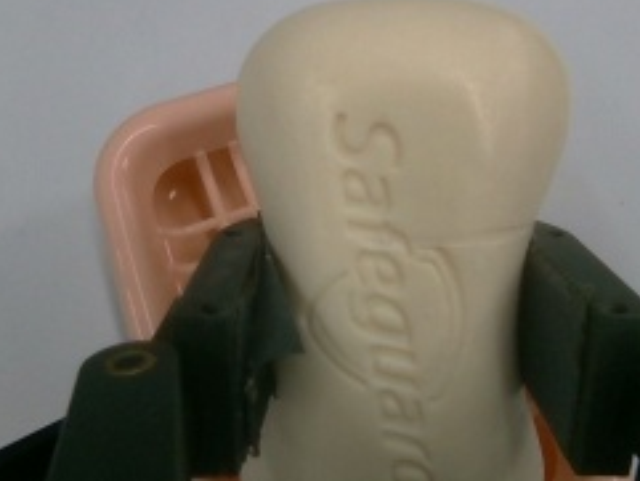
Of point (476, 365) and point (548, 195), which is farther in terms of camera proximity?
point (548, 195)

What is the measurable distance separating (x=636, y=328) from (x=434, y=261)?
0.03 metres

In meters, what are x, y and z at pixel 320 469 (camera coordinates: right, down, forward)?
(0.000, 0.035, 0.089)

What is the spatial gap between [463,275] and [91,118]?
0.442 ft

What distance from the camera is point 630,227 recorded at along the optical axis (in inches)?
6.70

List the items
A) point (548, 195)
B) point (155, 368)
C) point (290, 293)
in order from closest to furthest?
point (155, 368)
point (290, 293)
point (548, 195)

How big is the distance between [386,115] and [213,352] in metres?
0.04

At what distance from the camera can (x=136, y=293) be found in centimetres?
12.6

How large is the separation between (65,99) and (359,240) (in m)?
0.13

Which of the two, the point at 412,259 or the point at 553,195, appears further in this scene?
the point at 553,195

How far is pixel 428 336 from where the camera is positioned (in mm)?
83

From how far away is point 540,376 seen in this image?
0.08 m

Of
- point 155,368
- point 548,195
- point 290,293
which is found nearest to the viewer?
point 155,368

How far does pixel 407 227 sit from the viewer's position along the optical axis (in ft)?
0.27

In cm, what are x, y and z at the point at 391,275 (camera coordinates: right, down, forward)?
(1.0, 0.5, 8.2)

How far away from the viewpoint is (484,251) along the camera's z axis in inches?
3.23

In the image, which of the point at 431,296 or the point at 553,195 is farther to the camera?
the point at 553,195

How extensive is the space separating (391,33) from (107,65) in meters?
0.13

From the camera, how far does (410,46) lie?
7.8 centimetres

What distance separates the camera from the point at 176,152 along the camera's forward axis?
142mm

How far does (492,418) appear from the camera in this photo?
8.6 centimetres

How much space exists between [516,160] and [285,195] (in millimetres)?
33

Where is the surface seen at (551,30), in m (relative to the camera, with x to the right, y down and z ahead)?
(0.080, -0.073, 0.195)
